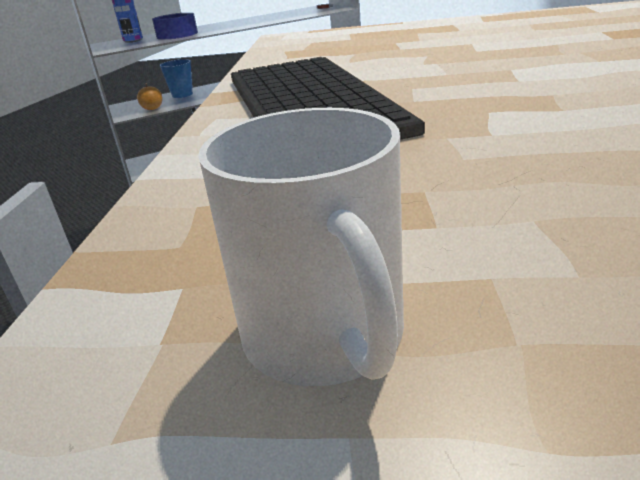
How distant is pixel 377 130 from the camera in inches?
8.90

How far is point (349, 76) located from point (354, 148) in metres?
0.38

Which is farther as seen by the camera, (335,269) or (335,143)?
(335,143)

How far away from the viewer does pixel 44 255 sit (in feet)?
4.24

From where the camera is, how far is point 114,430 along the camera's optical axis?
21.6 centimetres

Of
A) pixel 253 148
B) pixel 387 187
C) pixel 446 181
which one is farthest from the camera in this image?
pixel 446 181

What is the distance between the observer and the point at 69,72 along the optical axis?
13.158 ft

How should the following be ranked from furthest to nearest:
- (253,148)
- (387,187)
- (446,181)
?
(446,181)
(253,148)
(387,187)

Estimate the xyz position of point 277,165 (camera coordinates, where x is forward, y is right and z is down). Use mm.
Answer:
(253, -20, -36)

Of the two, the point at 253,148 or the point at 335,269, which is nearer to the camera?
the point at 335,269

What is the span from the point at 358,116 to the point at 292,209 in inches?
2.84

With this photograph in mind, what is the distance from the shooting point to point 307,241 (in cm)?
18.9

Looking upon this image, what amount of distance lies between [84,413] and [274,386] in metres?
0.08

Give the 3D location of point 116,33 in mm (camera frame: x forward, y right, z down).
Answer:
(4425, -1703, -1728)

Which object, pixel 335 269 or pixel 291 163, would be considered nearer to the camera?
pixel 335 269

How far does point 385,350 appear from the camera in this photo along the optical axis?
173 millimetres

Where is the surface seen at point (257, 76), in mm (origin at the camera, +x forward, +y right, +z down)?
(650, -77, -201)

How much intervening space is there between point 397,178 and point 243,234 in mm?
63

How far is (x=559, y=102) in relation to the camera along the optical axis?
50.3 cm

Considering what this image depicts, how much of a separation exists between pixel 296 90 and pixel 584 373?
431 millimetres

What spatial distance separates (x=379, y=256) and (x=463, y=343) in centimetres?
9.6

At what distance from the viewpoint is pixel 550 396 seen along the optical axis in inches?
8.24

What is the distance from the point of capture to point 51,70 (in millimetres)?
3858
